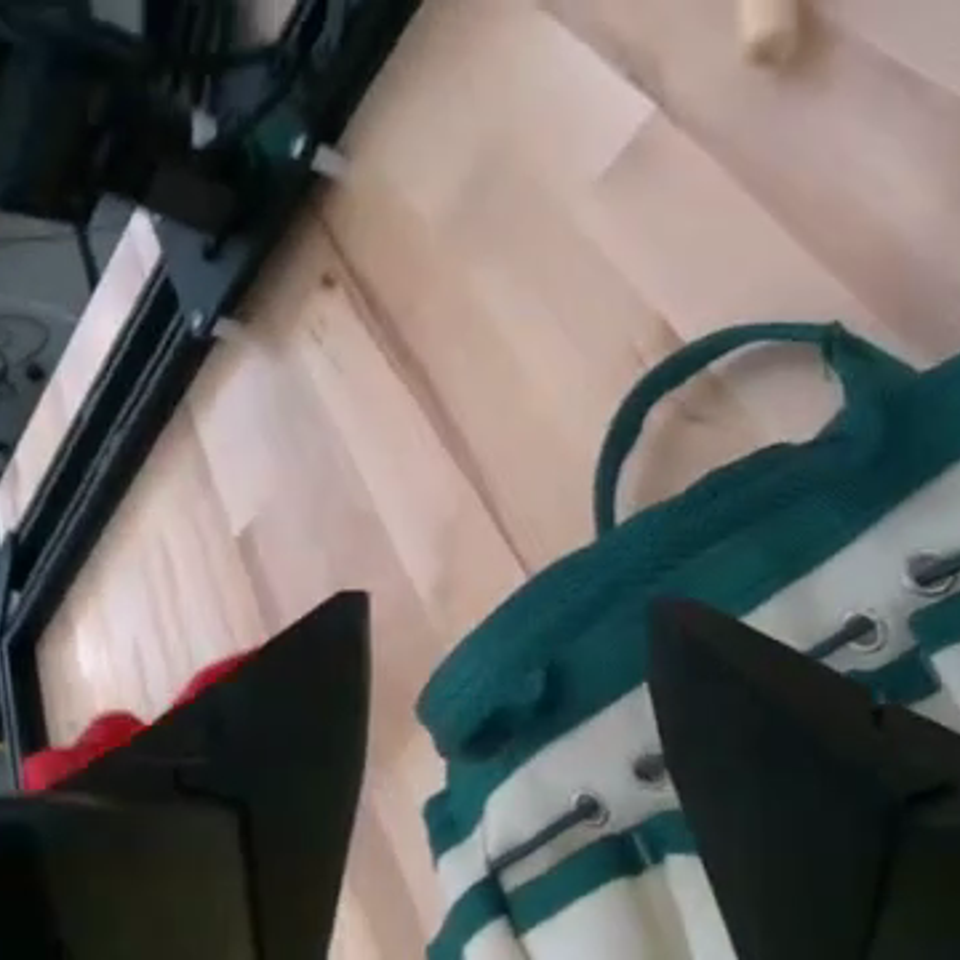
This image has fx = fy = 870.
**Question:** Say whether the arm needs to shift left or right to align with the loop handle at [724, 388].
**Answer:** Right, that's it.

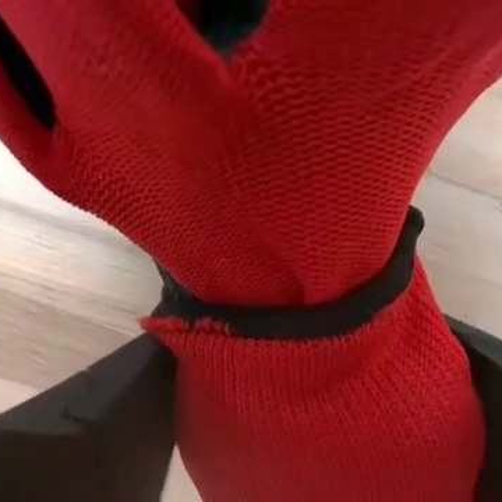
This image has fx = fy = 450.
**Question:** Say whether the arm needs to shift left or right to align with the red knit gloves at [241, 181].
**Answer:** Left, that's it.

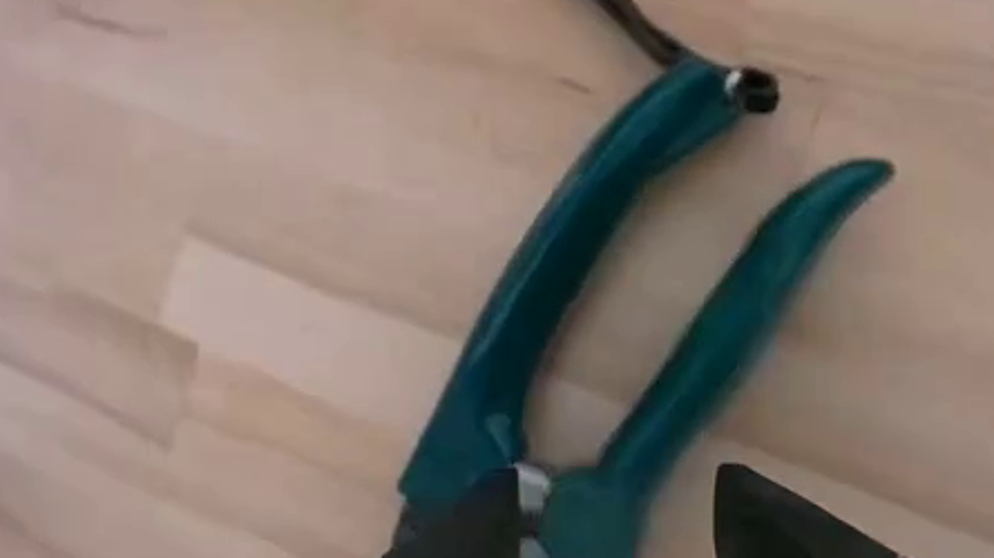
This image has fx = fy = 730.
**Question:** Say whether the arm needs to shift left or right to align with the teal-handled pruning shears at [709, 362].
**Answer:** Right, that's it.

